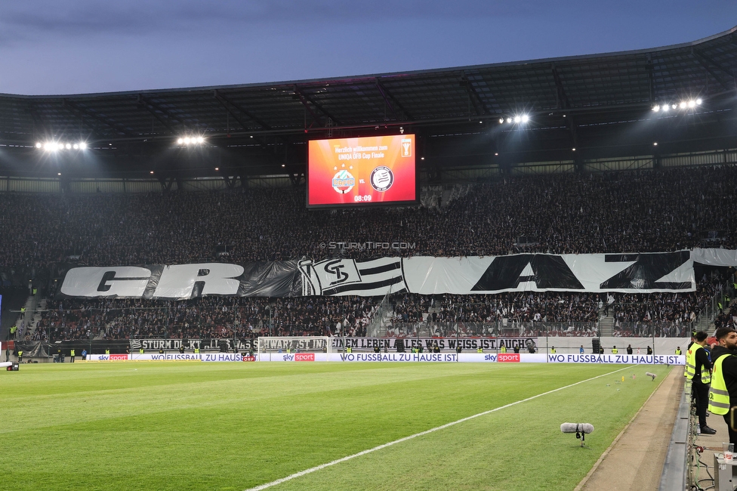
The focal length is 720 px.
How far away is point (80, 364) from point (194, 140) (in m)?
19.0

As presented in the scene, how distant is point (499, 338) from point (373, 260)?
1307cm

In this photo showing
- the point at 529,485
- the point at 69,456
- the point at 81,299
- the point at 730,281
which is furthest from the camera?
the point at 81,299

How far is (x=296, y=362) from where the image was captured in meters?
49.5

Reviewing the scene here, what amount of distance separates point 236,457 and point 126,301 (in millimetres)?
55853

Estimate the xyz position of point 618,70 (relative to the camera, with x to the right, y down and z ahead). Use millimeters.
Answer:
(16715, -11708, 48469)

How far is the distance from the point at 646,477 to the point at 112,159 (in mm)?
69760

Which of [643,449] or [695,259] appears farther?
[695,259]

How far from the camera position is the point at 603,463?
10.4m

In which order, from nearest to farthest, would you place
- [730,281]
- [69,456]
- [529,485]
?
1. [529,485]
2. [69,456]
3. [730,281]

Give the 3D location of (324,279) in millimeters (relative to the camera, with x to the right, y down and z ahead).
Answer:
(-3670, 2855, 60125)

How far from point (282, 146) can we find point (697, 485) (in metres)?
63.8

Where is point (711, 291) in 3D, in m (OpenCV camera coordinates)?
(24.14, 3.27, 50.91)

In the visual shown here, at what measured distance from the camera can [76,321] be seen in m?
61.0

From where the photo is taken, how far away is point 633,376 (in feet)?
100

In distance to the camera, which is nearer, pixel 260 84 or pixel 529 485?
pixel 529 485

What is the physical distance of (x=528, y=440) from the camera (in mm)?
12445

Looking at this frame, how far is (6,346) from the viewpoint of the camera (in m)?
52.6

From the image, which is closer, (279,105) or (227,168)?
(279,105)

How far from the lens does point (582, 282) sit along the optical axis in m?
55.2

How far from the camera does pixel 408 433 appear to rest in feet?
43.2

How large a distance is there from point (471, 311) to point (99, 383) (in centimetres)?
3440

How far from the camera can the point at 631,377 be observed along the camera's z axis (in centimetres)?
3203
